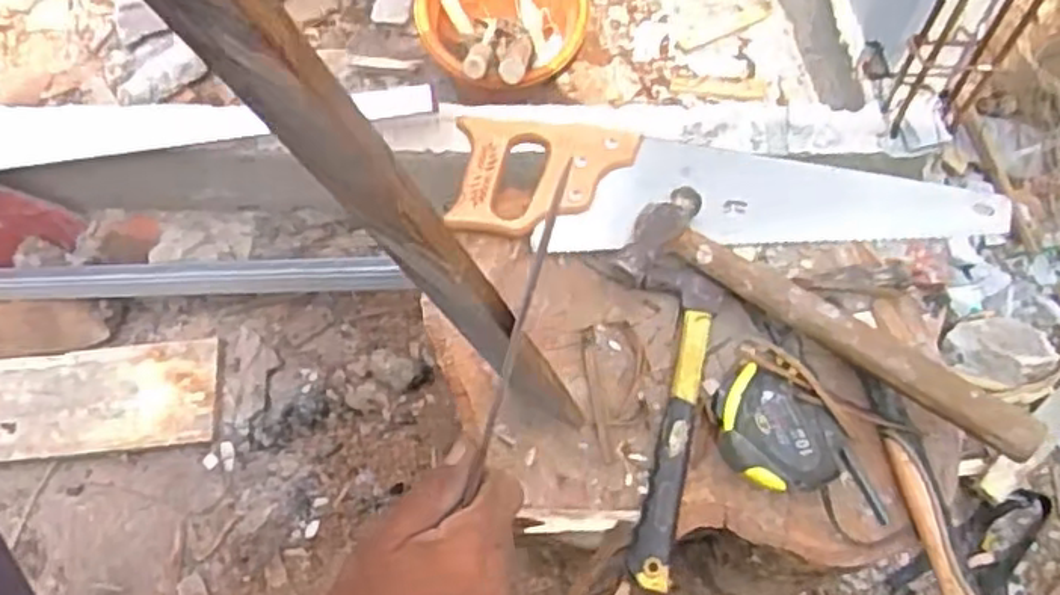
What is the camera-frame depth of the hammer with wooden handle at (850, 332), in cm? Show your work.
Opposite edges: (634, 228), (1044, 427)
Real size across the line of sight ≈ 35.4 cm
Apparent size = √((1044 - 634)² + (427 - 228)²) = 456 px
Focal length ≈ 870 px
Distance from the camera = focal length × real size / apparent size = 870 × 35.4 / 456 = 67.5 cm
